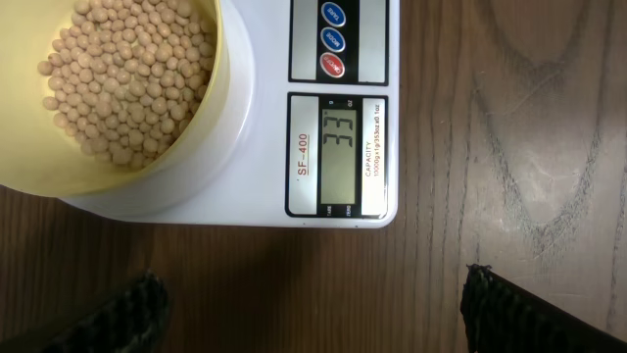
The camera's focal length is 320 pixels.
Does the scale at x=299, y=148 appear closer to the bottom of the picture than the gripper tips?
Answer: No.
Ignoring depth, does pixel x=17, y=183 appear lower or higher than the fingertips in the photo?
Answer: Higher.
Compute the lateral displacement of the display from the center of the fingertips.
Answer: Right 13 millimeters.
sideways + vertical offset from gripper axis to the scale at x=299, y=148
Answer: Left 8 millimeters and up 9 millimeters.
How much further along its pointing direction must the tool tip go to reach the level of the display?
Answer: Approx. 87 millimeters.
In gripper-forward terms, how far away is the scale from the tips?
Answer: Approx. 93 millimeters.
